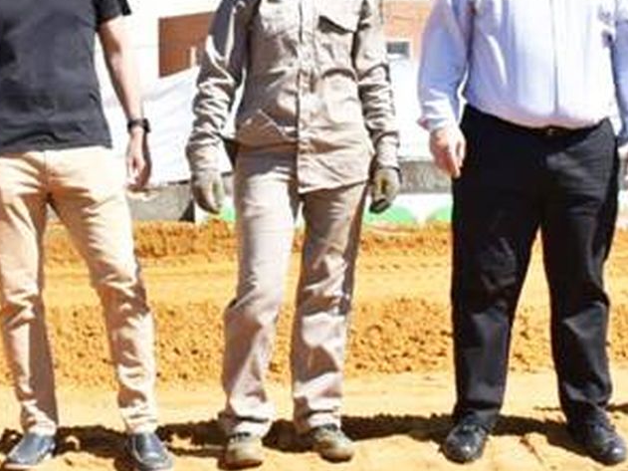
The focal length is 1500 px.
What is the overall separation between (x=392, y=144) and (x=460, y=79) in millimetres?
373

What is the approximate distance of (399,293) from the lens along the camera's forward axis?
40.7 feet

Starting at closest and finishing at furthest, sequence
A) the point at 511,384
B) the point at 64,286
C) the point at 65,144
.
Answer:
the point at 65,144
the point at 511,384
the point at 64,286

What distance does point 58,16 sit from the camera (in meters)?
5.63

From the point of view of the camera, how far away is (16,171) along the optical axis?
5668 millimetres

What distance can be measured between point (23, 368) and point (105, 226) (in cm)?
65

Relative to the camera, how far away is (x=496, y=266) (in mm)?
5960

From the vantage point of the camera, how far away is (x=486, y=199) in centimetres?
590

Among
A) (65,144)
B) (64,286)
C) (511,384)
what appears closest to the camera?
(65,144)

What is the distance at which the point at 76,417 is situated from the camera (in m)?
8.23

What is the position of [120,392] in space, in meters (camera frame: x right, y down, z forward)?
(-0.77, 0.62, 5.97)

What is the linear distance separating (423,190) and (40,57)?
40.5ft

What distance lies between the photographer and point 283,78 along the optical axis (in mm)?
5835

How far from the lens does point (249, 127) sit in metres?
5.89

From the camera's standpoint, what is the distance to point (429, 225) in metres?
15.8

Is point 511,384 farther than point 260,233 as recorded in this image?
Yes

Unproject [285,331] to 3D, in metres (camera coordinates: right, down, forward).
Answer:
(-0.21, 0.68, 10.70)

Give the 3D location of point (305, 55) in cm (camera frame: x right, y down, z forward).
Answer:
(-3, -70, 583)

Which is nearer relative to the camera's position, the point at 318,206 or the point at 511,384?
the point at 318,206

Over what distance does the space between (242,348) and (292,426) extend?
0.60 metres

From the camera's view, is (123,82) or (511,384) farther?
(511,384)

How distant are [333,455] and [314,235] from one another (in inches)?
34.4

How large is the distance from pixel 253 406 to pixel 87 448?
0.77 meters
